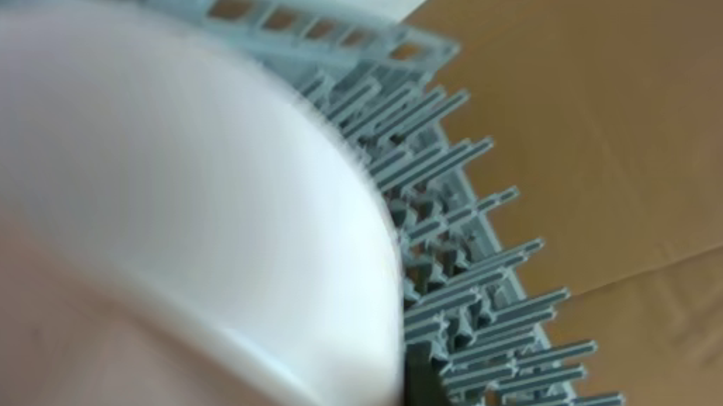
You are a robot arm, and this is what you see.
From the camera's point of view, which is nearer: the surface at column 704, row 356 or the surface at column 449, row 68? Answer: surface at column 704, row 356
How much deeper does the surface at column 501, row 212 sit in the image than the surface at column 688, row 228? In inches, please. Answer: 4.2
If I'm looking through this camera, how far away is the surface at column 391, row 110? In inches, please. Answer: 16.9
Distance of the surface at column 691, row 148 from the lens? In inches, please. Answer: 17.2
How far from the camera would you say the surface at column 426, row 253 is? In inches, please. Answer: 16.4
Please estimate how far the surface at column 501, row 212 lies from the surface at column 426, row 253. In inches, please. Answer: 7.0
